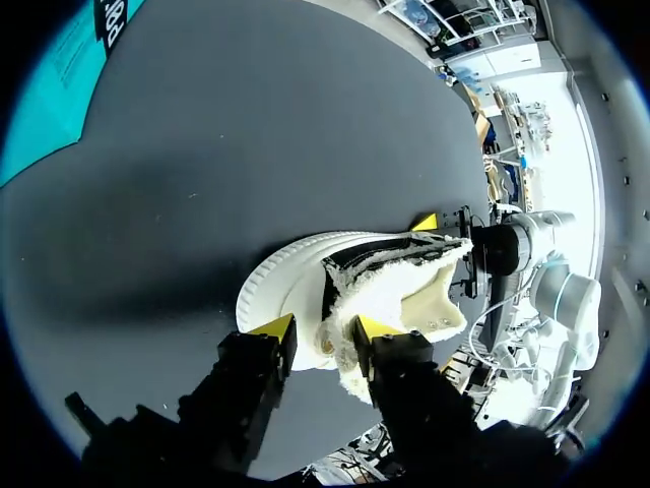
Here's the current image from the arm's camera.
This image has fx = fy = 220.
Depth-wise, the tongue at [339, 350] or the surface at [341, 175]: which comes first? The tongue at [339, 350]
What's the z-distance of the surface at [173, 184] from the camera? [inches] Roughly 4.7 in
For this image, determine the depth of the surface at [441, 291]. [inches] Roughly 8.9 in
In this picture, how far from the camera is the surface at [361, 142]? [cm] Roughly 21.4 cm
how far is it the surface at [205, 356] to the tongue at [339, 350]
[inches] Roughly 4.4 in
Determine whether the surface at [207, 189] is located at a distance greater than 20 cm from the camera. No
